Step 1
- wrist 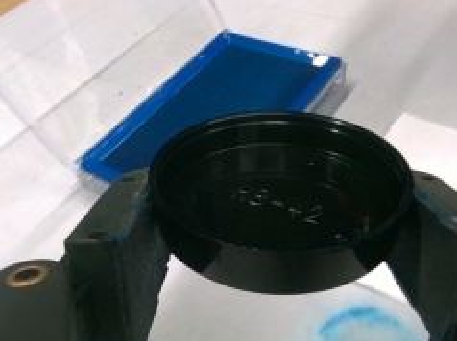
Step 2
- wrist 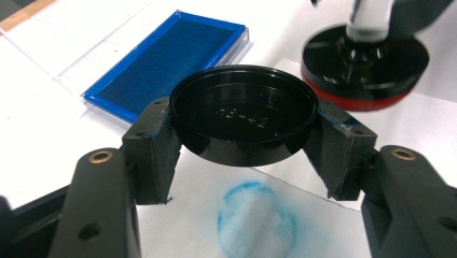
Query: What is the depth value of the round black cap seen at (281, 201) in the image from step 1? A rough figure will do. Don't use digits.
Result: Four inches.
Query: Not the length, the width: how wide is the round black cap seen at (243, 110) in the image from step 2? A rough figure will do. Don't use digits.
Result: Two inches.
